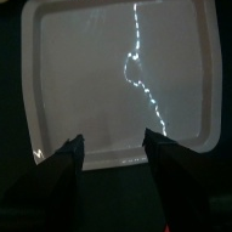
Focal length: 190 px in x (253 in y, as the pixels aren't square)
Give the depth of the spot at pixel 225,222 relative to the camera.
7.3 cm.
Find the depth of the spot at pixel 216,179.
8.1 cm.
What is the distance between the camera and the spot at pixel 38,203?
7.1 cm.
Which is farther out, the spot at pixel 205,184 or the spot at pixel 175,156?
The spot at pixel 175,156.
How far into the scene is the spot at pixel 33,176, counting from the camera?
8.6 cm.
